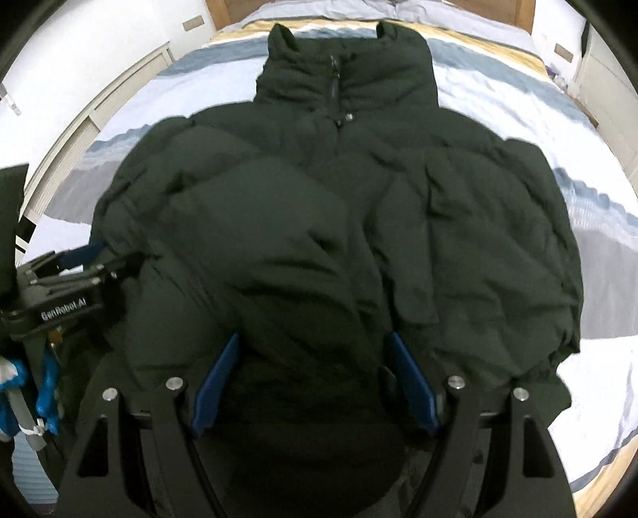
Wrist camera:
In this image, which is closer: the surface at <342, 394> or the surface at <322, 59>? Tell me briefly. The surface at <342, 394> is closer to the camera.
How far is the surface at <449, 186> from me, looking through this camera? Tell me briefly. 12.7 cm.
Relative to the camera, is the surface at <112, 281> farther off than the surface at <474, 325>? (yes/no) yes
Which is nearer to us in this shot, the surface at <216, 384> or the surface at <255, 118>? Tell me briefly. The surface at <216, 384> is the nearer one.
